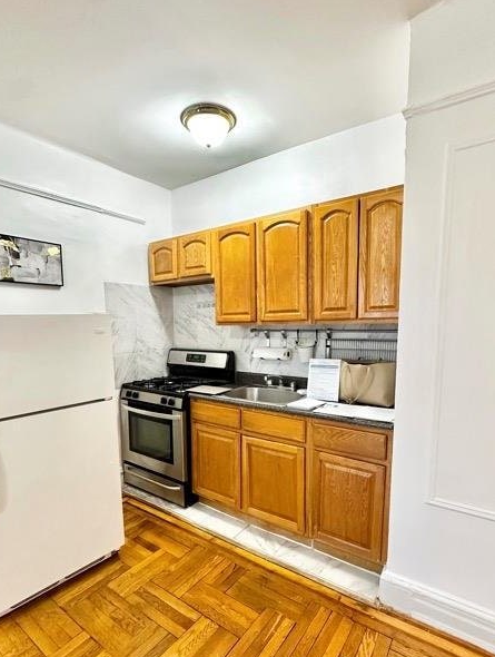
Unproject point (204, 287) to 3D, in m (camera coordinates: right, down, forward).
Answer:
(-0.40, -0.34, 3.29)

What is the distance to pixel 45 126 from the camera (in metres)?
2.39

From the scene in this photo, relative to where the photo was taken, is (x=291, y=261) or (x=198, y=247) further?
(x=198, y=247)

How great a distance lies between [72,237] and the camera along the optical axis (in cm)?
272

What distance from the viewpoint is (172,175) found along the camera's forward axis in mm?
3209

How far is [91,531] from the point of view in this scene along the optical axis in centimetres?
188

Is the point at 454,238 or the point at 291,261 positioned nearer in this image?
the point at 454,238

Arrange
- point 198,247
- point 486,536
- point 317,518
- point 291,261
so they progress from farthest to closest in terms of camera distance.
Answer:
point 198,247
point 291,261
point 317,518
point 486,536

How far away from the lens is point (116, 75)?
1.93 meters

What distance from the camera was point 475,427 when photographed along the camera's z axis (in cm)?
149

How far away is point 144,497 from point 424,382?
2266mm

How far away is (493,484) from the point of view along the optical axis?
4.73 feet

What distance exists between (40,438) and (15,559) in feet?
1.91

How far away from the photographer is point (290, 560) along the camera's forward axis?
1.98 metres

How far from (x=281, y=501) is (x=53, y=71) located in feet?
8.68

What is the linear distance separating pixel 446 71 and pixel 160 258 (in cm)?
227

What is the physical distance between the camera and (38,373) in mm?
1717

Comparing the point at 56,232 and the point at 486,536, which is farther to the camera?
the point at 56,232

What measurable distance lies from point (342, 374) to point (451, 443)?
0.83m

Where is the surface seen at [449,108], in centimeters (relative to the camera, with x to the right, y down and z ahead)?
(81, -87, 158)

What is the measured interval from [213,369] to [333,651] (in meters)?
2.10

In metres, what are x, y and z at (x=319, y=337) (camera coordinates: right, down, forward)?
(0.52, 0.09, 2.65)

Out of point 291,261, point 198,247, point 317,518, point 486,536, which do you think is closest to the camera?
point 486,536
